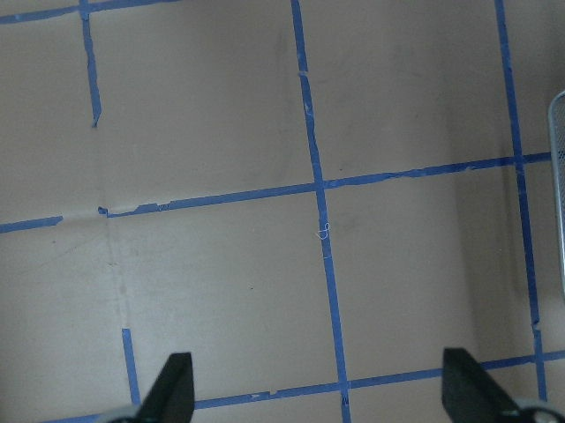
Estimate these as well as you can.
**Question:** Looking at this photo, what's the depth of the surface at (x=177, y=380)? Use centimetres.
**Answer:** 12.5 cm

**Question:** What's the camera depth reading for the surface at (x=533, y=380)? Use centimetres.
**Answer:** 48.8 cm

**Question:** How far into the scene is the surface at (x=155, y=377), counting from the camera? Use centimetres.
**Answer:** 48.1 cm

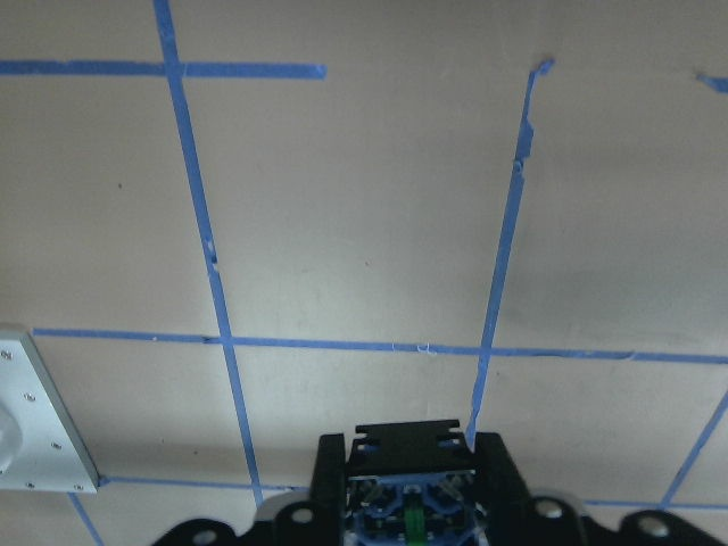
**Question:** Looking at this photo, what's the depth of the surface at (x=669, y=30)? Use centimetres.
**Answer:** 32.0 cm

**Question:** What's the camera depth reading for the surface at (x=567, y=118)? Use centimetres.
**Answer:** 35.5 cm

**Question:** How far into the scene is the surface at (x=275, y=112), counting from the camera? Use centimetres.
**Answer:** 36.2 cm

